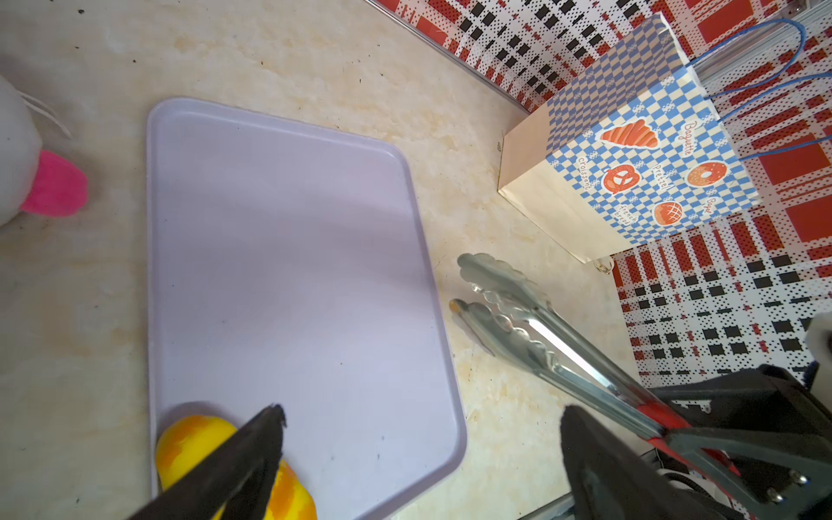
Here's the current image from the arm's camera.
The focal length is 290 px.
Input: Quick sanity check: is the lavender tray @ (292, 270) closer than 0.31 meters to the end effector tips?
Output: yes
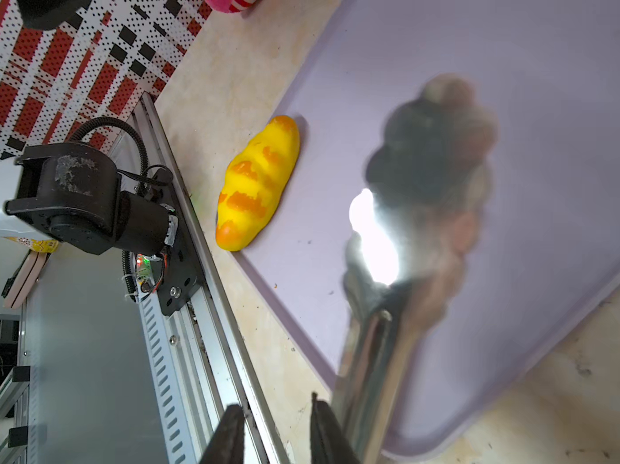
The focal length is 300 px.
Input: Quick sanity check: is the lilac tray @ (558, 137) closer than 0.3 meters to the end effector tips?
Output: yes
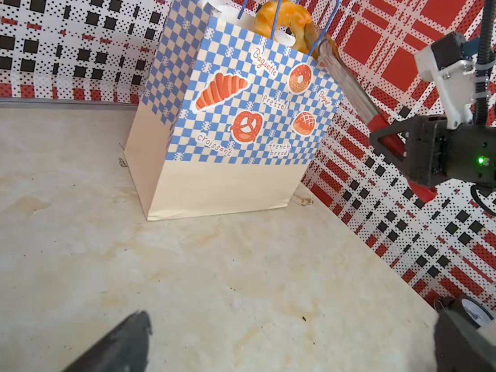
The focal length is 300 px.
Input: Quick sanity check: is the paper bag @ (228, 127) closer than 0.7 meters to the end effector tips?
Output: yes
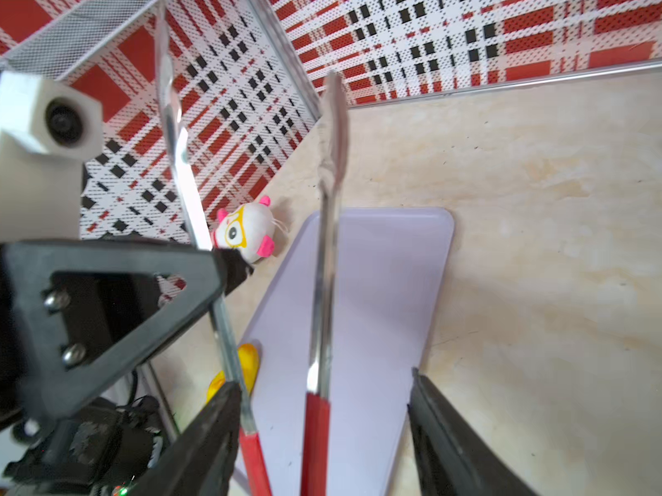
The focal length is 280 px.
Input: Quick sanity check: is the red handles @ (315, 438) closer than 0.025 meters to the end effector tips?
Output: yes
